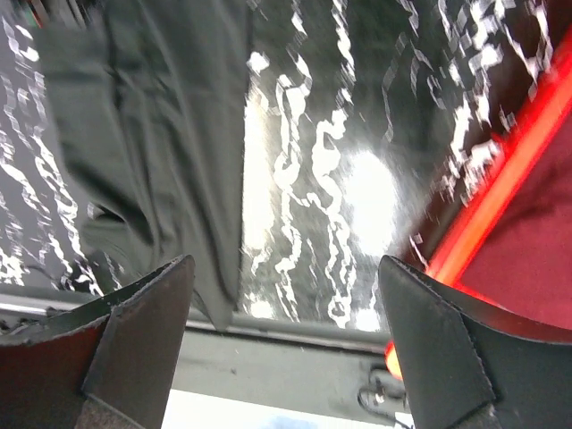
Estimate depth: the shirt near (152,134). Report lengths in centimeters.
37 centimetres.
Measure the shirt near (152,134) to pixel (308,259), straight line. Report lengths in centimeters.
21 centimetres.
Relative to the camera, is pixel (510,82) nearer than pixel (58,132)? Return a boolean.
True
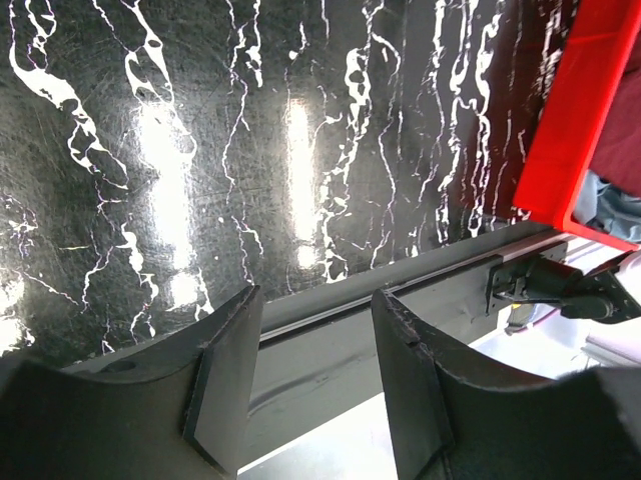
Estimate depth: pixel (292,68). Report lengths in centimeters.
29 centimetres.
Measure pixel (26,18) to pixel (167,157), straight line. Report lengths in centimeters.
10 centimetres.
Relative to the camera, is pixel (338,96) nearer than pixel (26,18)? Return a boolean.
False
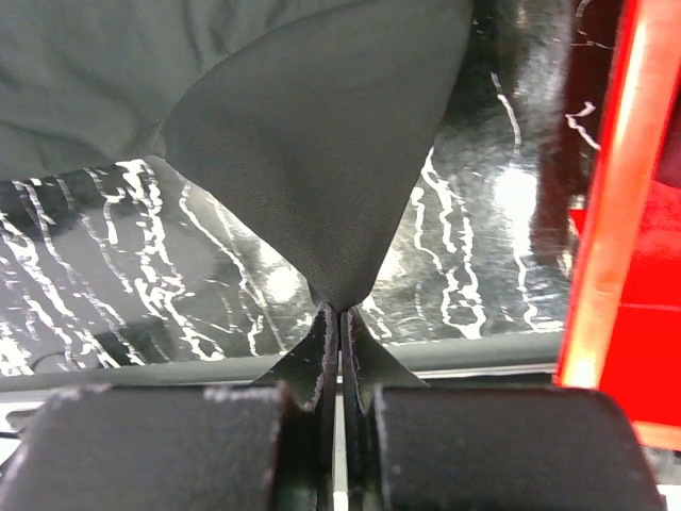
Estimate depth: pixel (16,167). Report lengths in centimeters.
30 centimetres.
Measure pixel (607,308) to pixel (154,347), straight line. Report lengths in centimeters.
34 centimetres.
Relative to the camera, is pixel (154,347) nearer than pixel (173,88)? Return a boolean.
False
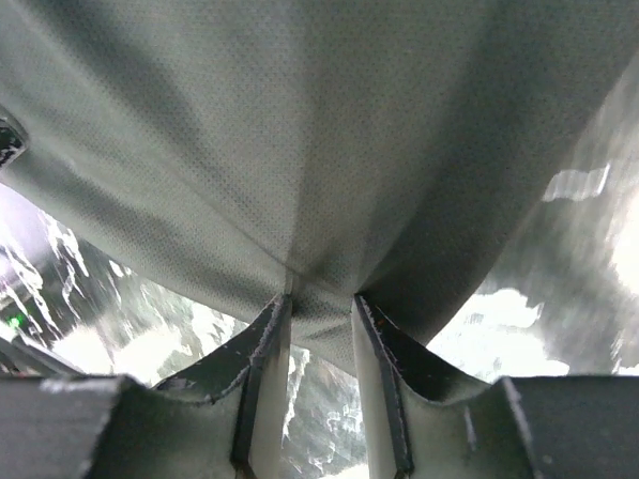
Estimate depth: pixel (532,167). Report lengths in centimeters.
9 centimetres.
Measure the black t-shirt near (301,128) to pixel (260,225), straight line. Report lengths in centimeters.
4 centimetres.
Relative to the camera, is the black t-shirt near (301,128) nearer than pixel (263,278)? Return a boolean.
True
